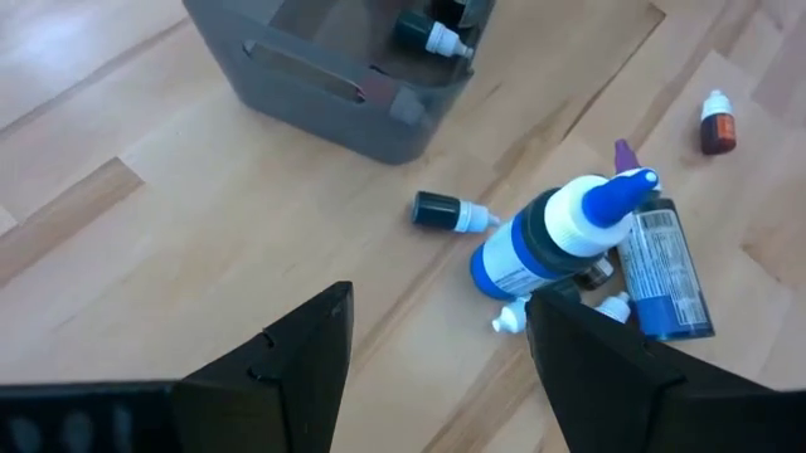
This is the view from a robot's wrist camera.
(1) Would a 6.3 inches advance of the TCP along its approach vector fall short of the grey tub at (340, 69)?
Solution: no
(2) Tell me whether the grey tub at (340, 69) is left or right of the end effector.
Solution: Left.
